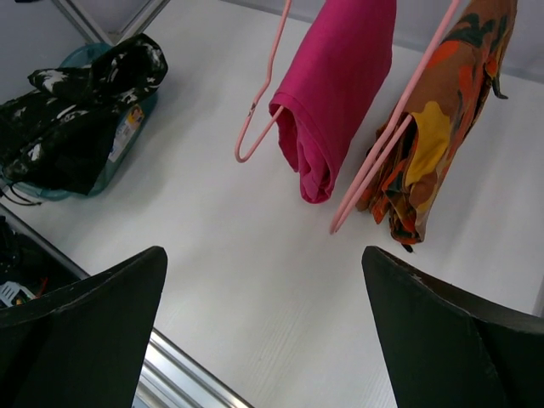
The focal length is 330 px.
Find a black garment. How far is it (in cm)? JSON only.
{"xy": [57, 129], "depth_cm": 58.6}
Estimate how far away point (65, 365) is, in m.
0.075
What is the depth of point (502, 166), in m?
0.539
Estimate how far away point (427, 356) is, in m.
0.091
